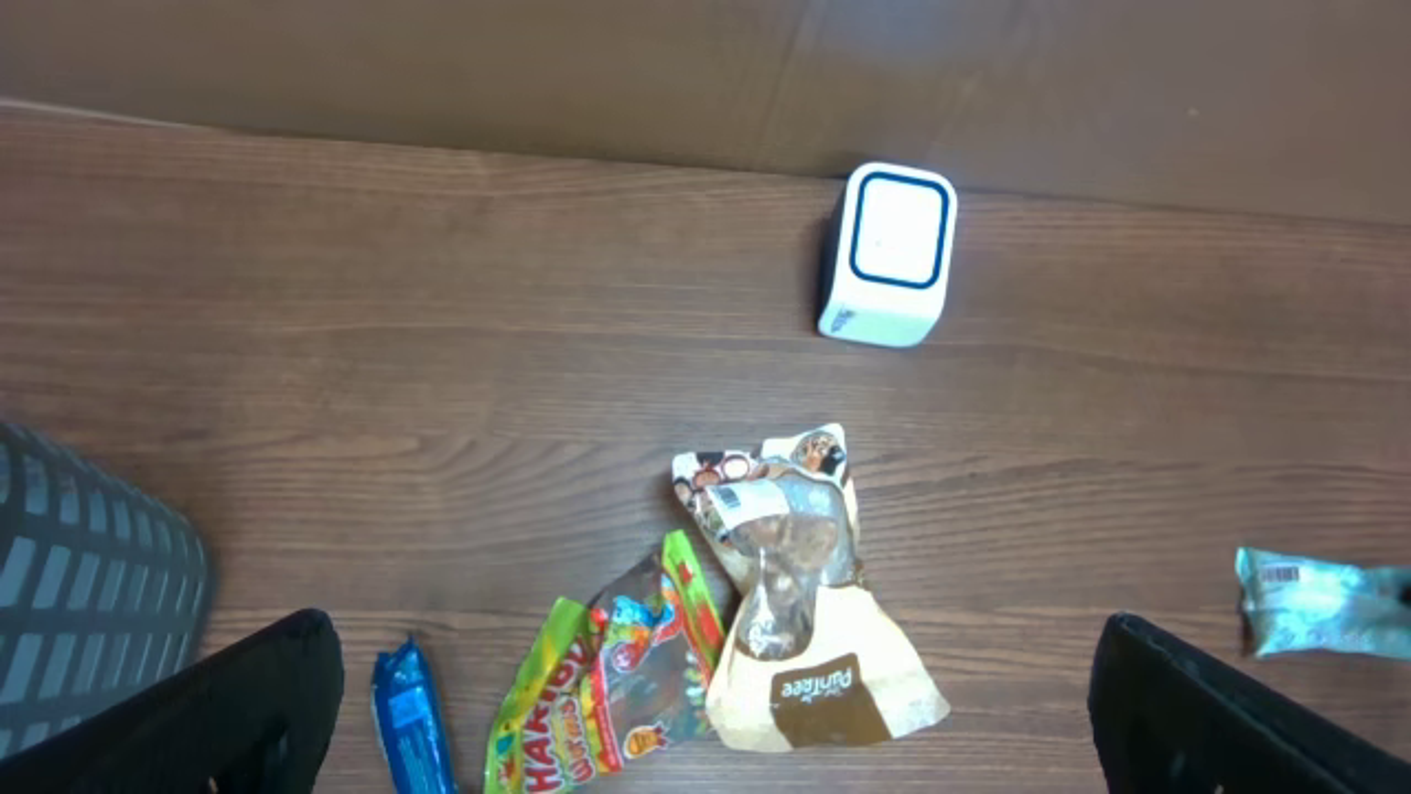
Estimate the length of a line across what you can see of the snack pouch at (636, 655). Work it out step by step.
Real span ~ 15.4 cm
Edge pixels: (498, 714), (717, 621)
Span in the image = sqrt((717 - 498)**2 + (714 - 621)**2) = 238 px
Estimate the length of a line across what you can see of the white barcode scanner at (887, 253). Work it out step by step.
Real span ~ 13.8 cm
Edge pixels: (874, 342), (901, 165)
Span in the image = sqrt((901 - 874)**2 + (342 - 165)**2) = 179 px
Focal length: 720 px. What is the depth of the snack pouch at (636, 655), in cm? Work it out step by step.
Distance = focal length * real span / span in the image = 720 * 15.4 / 238 = 46.6 cm
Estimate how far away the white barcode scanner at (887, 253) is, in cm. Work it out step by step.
Distance = focal length * real span / span in the image = 720 * 13.8 / 179 = 55.5 cm
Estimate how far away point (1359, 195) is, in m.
0.680
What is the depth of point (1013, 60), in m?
0.529
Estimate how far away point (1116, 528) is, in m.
0.581
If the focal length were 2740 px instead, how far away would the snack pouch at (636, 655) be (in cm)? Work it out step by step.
Distance = focal length * real span / span in the image = 2740 * 15.4 / 238 = 177.3 cm
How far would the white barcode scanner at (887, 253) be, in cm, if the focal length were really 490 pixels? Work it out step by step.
Distance = focal length * real span / span in the image = 490 * 13.8 / 179 = 37.8 cm
